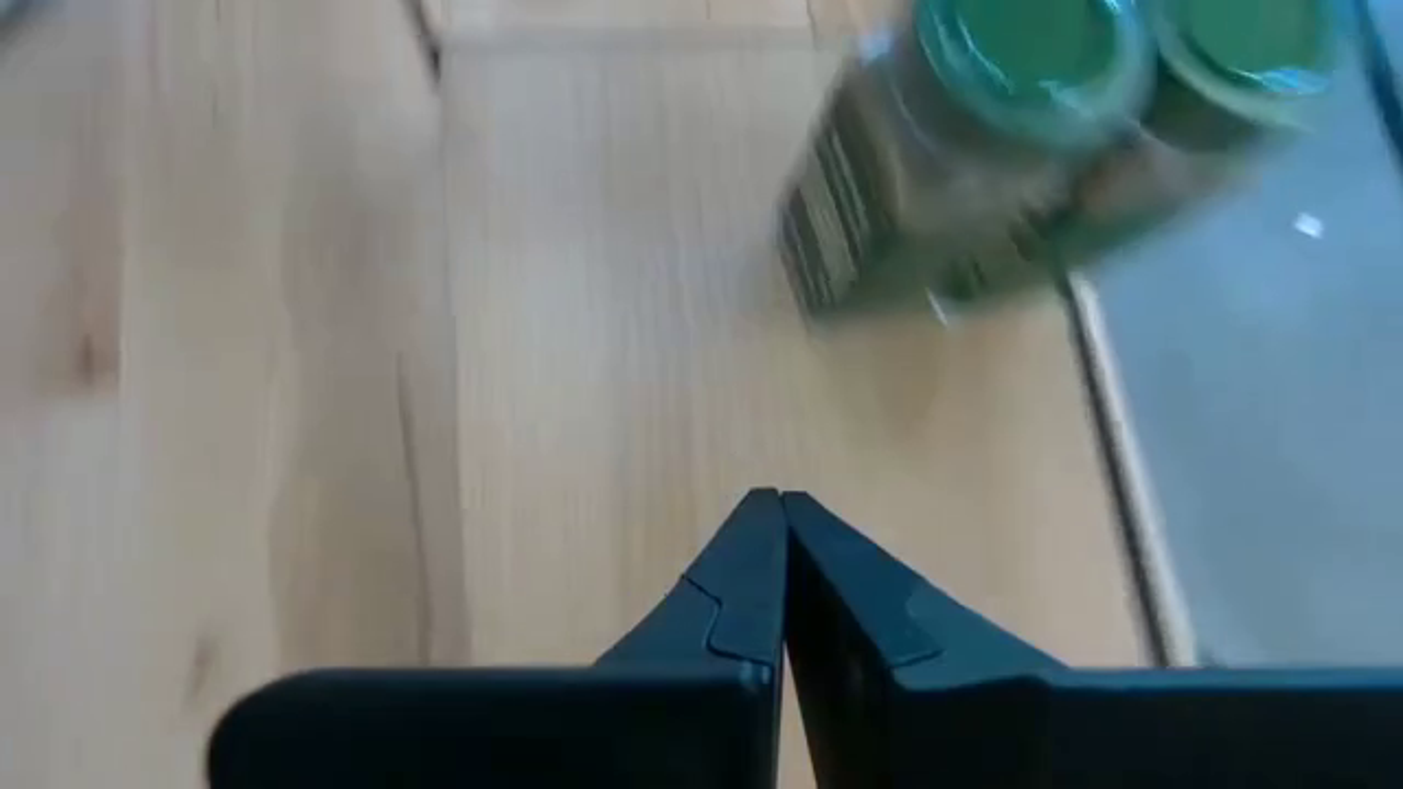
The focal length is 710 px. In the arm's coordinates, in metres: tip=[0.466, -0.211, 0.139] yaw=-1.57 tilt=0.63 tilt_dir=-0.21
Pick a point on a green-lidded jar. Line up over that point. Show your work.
Green-lidded jar: pixel (991, 90)
Where the gripper would land: (683, 560)
Error right in the image ≈ 0.037 m
Error up in the image ≈ 0.076 m
Image right, in the arm's axes = (cos(yaw), sin(yaw)) = (cos(-1.57), sin(-1.57)) = (0.001, -1.000)
Image up, in the arm's axes = (-sin(yaw), cos(yaw)) = (1.000, 0.001)
Move = error right · image right + error up · image up = 0.037 · (0.001, -1.000) + 0.076 · (1.000, 0.001) = (0.076, -0.037) m
New position = tip + move = (0.466, -0.211) + (0.076, -0.037) = (0.542, -0.248) m
Length of the move = √(0.076² + (-0.037)²) = 0.085 m
Lined up before moving (within 0.02 m)? 0.085 ≥ 0.02, so no
